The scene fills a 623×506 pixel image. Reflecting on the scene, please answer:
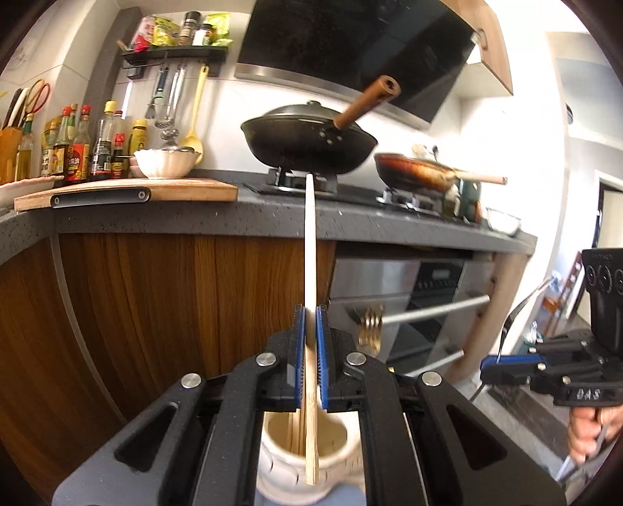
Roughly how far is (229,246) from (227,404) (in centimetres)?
28.7

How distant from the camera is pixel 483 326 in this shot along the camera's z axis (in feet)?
2.42

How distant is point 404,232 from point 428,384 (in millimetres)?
356

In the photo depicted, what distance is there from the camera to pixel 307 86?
2.400 ft

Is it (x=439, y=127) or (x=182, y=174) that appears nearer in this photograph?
(x=182, y=174)

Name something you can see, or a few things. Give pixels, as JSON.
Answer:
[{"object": "jar", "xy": [273, 463]}]

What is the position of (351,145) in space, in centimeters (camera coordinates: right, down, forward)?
(9.6, -24.4, 48.6)

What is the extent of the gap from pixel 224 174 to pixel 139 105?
451 mm

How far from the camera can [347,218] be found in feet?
1.11

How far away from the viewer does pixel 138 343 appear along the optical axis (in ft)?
1.04

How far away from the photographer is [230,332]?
0.37 meters

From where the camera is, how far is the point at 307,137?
45.4 centimetres

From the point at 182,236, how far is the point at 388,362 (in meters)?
0.55

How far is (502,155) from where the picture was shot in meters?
0.84

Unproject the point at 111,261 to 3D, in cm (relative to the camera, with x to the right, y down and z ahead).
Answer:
(-29.0, 0.9, 26.4)

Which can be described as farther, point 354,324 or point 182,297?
point 354,324

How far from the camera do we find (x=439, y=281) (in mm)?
513
